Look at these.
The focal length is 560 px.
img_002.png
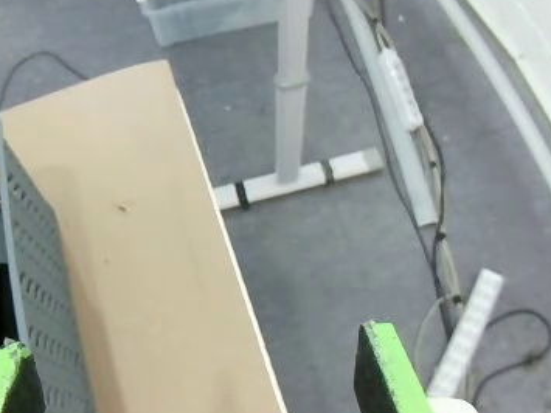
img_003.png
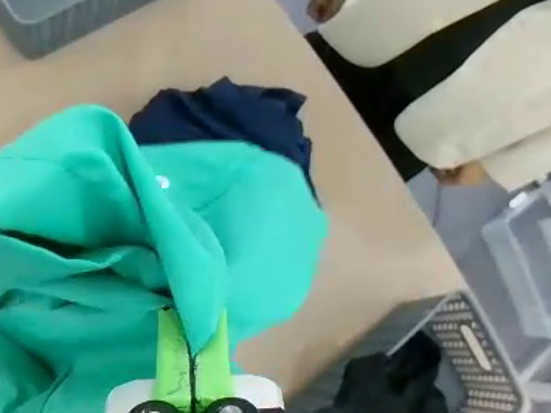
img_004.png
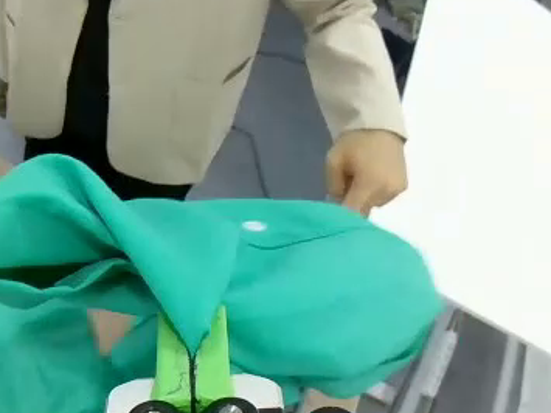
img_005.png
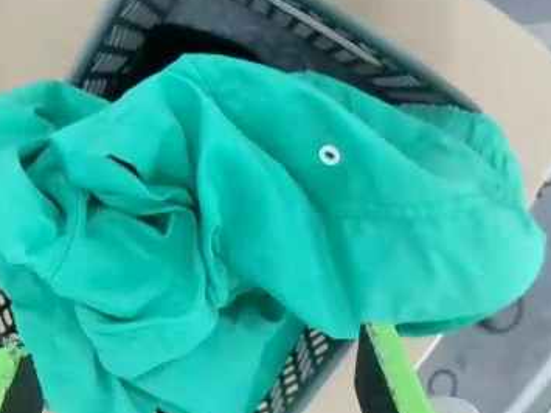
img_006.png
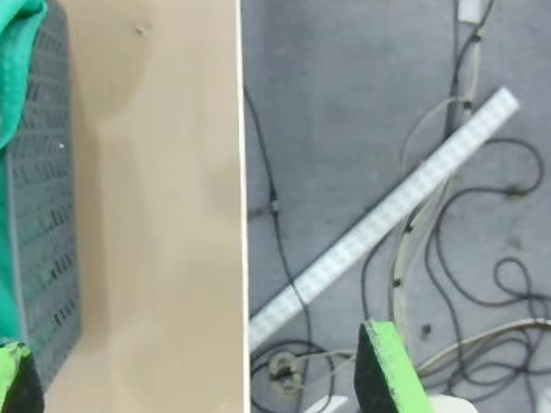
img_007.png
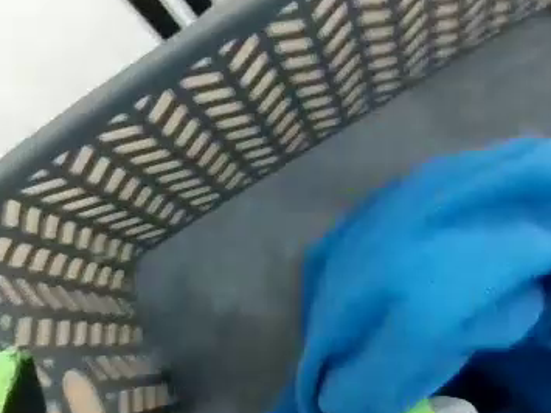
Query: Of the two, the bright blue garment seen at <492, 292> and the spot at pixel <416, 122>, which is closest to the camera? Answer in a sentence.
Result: The bright blue garment seen at <492, 292> is the nearer one.
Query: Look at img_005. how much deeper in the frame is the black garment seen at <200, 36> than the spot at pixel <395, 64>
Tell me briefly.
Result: Looks like 9 cm.
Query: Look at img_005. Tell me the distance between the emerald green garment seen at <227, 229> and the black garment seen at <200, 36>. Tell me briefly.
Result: Close to 21 cm.
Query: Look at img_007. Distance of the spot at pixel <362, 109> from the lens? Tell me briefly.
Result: About 28 cm from the camera.
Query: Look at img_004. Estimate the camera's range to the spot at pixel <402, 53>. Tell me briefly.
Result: Somewhere near 264 cm.
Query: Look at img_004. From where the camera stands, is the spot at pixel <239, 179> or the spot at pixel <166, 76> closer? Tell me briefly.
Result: The spot at pixel <166, 76>, it seems.
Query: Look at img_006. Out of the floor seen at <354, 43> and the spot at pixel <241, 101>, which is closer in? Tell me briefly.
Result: Looks like the spot at pixel <241, 101>.
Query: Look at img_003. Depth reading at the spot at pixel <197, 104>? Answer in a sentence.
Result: It's 68 cm away.
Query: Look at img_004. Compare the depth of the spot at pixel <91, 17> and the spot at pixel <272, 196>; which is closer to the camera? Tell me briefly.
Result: Looks like the spot at pixel <91, 17>.
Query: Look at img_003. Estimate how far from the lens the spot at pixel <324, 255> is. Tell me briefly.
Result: Depth: 80 cm.
